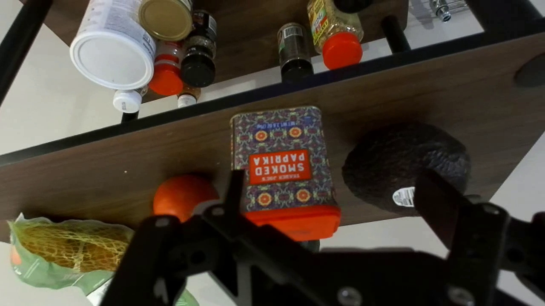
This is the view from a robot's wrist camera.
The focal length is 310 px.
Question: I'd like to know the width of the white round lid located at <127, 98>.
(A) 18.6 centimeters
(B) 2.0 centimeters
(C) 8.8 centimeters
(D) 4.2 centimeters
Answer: (D) 4.2 centimeters

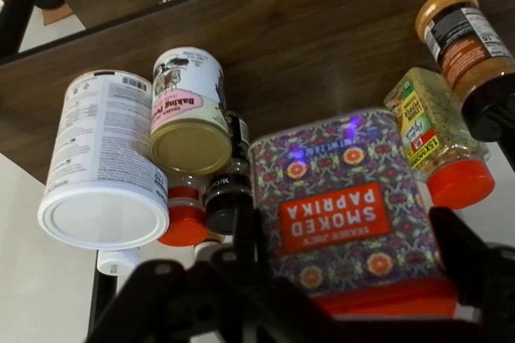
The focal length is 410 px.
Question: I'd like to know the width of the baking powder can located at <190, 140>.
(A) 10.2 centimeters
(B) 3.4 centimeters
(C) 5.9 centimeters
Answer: (C) 5.9 centimeters

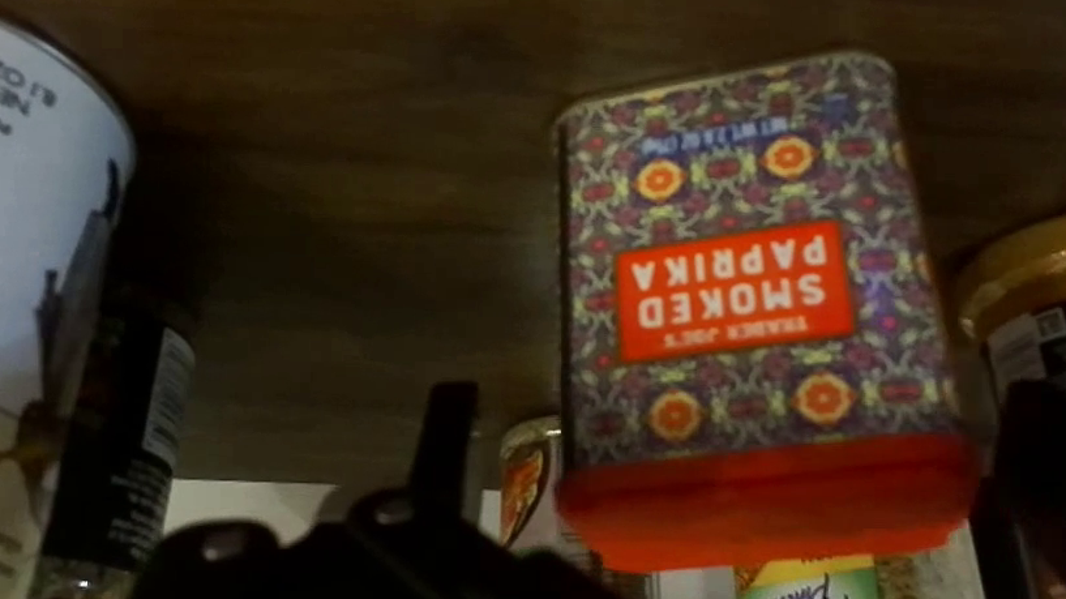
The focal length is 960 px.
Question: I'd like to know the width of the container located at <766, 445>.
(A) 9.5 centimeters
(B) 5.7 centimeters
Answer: (B) 5.7 centimeters

